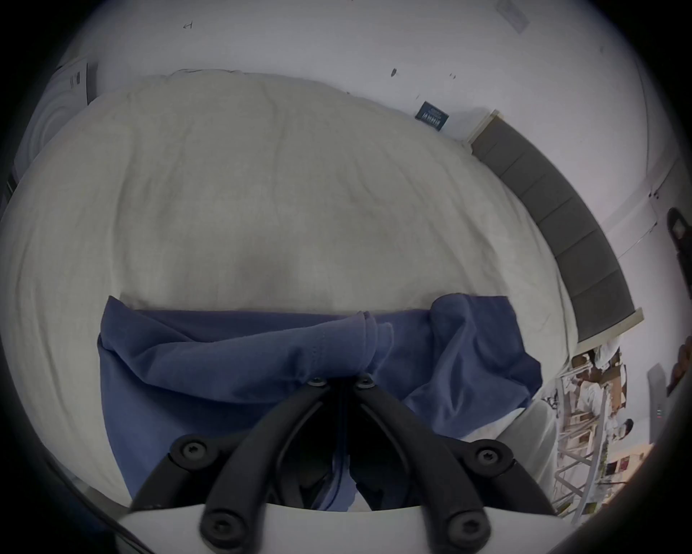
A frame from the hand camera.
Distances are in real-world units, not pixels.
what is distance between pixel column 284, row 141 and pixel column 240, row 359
Roughly 301 millimetres
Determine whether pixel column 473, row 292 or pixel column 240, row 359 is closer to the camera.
Pixel column 240, row 359
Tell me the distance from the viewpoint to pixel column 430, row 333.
Roughly 197 millimetres
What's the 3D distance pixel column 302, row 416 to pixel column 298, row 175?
Roughly 251 millimetres
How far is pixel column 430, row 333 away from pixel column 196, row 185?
Roughly 296 millimetres
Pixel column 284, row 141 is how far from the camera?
Roughly 259 millimetres
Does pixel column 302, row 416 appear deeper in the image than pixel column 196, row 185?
No
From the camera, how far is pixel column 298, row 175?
Roughly 233 millimetres
